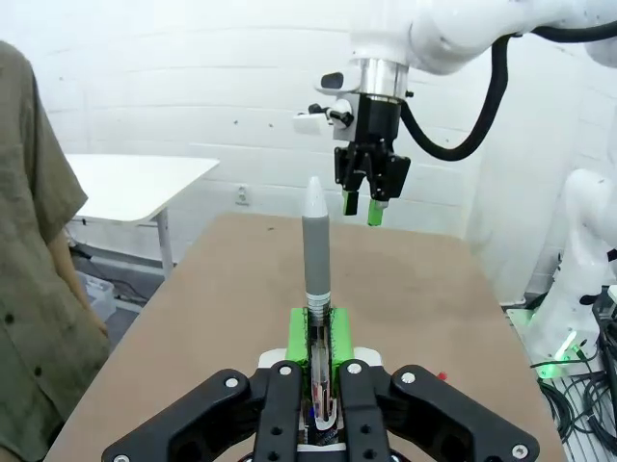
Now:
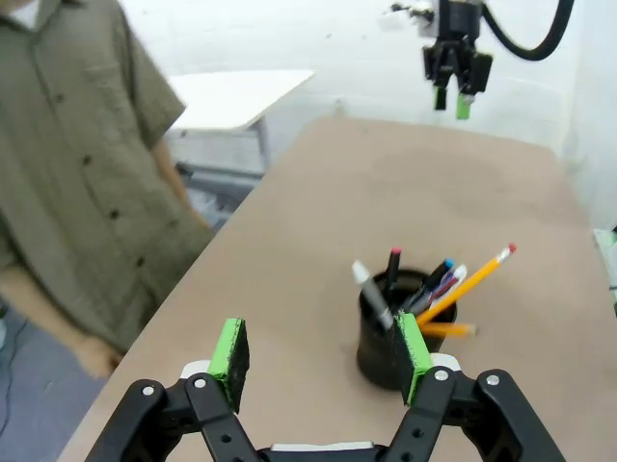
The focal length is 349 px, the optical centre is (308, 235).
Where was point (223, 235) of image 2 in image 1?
[125, 352]
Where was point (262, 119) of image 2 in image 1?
[164, 210]
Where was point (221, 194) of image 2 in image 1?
[118, 282]
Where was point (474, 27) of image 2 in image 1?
[393, 128]
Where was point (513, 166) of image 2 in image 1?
[425, 264]
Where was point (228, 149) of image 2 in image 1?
[129, 234]
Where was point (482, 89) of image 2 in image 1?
[397, 195]
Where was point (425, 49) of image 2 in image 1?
[338, 150]
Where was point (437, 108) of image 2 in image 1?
[347, 213]
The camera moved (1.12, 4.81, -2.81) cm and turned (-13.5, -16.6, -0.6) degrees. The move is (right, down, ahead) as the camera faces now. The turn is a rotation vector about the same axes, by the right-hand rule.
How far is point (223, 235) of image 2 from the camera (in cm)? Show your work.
Match in image 1: (125, 352)
Lens distortion: too large to triangulate
Estimated depth ≈ 50.8 cm
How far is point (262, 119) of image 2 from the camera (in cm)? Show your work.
Match in image 1: (164, 210)
Lens distortion: too large to triangulate
Estimated depth ≈ 108.1 cm
